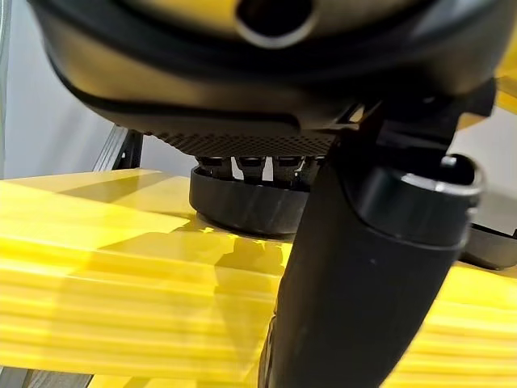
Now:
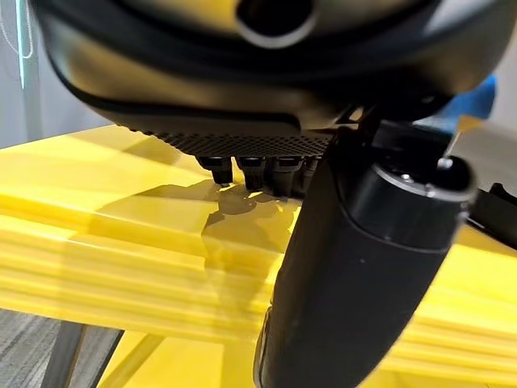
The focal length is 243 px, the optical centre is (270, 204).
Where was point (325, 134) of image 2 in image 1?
on the gripper
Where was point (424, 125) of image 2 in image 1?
moved
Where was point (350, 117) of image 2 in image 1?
on the gripper
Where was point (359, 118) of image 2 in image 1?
on the gripper
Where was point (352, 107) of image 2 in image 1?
on the gripper
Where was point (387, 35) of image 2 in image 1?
on the gripper
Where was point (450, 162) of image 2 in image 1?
on the gripper
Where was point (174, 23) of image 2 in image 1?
on the gripper
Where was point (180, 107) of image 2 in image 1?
on the gripper
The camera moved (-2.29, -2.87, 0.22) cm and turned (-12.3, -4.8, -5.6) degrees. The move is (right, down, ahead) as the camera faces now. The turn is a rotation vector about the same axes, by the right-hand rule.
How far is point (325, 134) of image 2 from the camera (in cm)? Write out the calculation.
In image 1: it moves with the camera, so can't triangulate
Depth by eye ≈ 6.7 cm
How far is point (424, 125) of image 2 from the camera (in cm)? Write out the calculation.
In image 1: it moved, so can't triangulate
Depth by eye ≈ 4.7 cm
